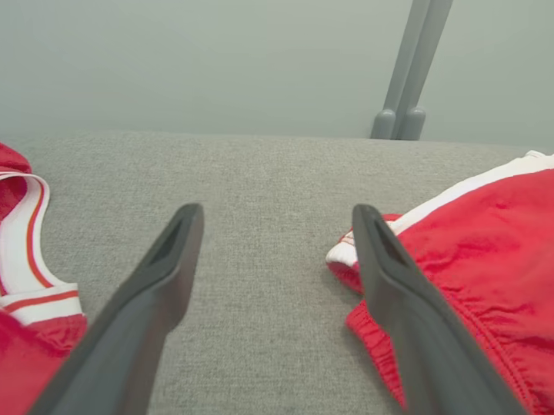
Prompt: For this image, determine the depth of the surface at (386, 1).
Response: 0.491 metres.

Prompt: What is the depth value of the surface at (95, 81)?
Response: 0.544 metres.

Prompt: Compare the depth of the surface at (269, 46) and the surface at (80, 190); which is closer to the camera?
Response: The surface at (80, 190).

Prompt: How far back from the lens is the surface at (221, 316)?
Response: 0.204 metres.

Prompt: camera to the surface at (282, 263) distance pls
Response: 0.233 metres.

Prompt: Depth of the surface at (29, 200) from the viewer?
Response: 0.250 metres.

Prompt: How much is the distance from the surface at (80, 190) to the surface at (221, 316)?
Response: 0.149 metres.

